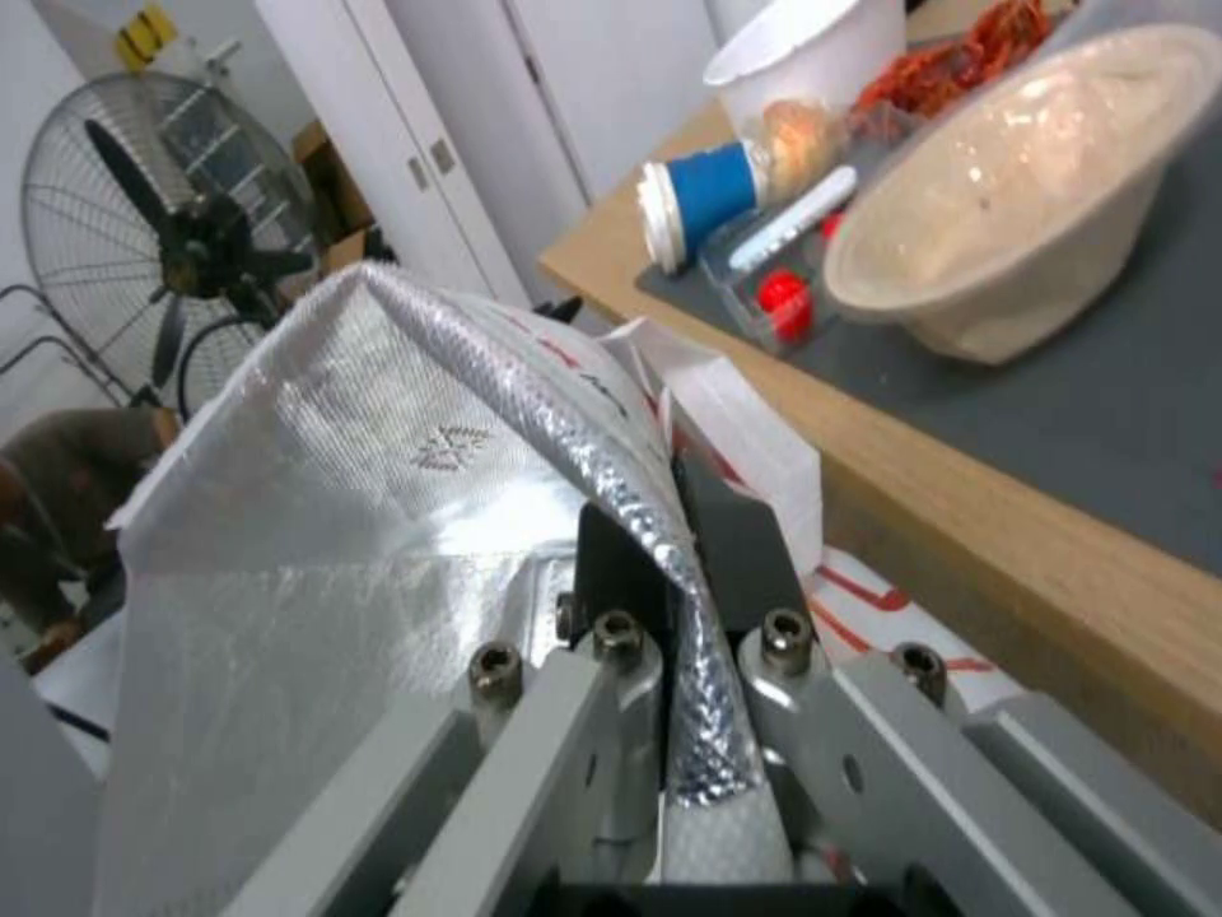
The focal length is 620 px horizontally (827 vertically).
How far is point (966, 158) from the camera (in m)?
0.384
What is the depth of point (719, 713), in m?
0.095
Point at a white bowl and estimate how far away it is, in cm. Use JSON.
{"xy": [1003, 224], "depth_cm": 37.8}
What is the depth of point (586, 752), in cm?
8.2
